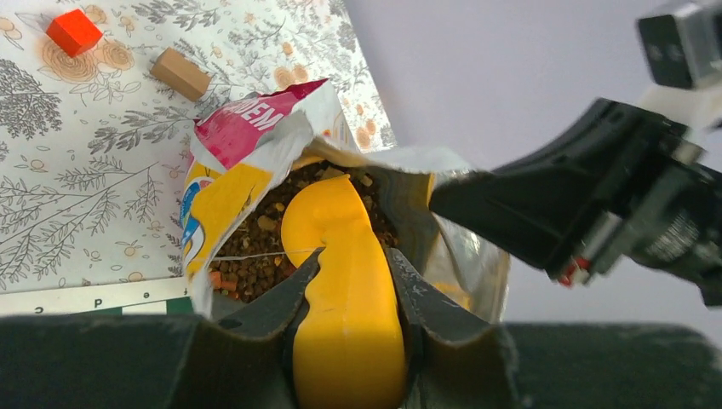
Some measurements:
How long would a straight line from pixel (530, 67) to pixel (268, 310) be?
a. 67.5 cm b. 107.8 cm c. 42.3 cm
a
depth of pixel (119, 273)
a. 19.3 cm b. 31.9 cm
b
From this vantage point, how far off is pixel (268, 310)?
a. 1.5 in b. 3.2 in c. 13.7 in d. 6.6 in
b
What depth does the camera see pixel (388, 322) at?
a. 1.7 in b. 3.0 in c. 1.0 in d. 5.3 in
b
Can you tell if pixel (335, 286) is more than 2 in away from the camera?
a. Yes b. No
a
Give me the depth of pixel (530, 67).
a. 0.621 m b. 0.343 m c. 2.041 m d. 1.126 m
a
